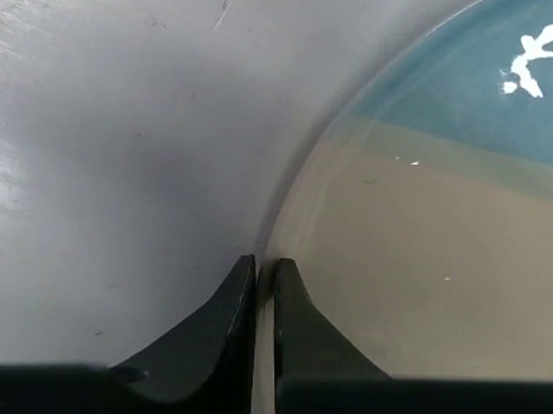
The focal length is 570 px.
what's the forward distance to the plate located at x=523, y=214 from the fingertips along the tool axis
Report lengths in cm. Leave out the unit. 1.4
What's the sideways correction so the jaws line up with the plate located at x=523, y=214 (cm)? right 6.9
